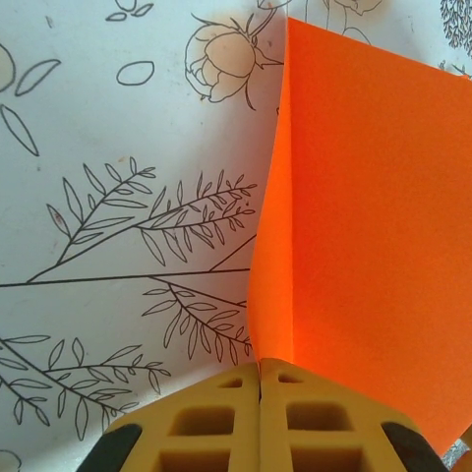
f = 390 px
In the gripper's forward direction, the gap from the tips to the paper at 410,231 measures 1.6 cm.
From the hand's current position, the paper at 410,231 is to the right.
